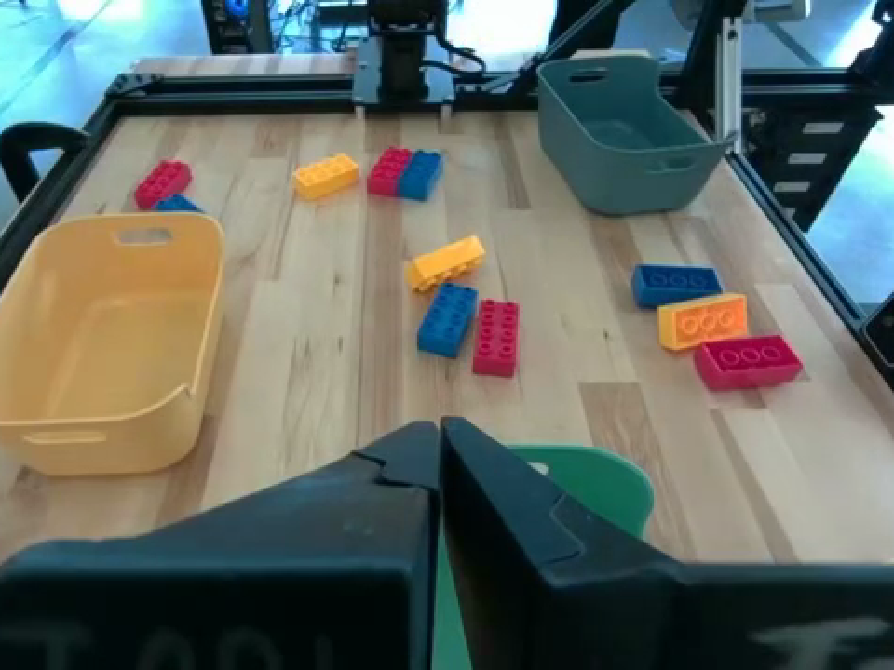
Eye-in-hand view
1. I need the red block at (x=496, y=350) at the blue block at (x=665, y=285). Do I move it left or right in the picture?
right
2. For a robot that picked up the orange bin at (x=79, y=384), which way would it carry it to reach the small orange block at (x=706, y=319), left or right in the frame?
right
